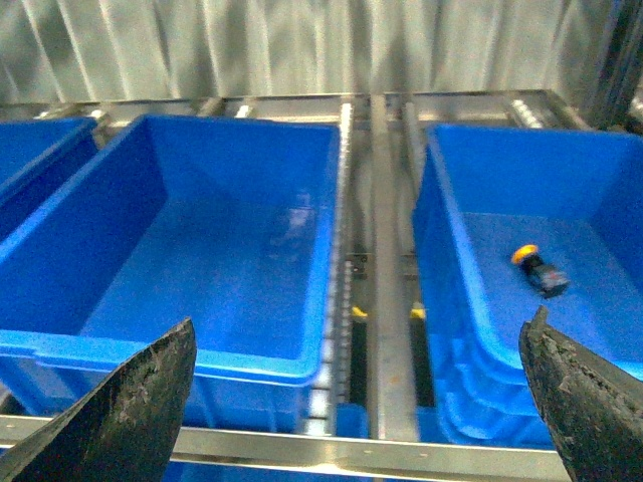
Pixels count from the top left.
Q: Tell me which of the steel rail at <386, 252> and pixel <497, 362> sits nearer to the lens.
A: Pixel <497, 362>, it seems.
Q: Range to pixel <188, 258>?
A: I'd say 65.1 centimetres.
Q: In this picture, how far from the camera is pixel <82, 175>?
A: The camera is 53.5 centimetres from pixel <82, 175>.
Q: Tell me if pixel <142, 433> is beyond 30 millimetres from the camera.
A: yes
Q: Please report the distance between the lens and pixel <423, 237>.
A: The depth is 59.0 centimetres.
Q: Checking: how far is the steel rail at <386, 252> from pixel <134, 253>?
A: Roughly 40.7 centimetres.
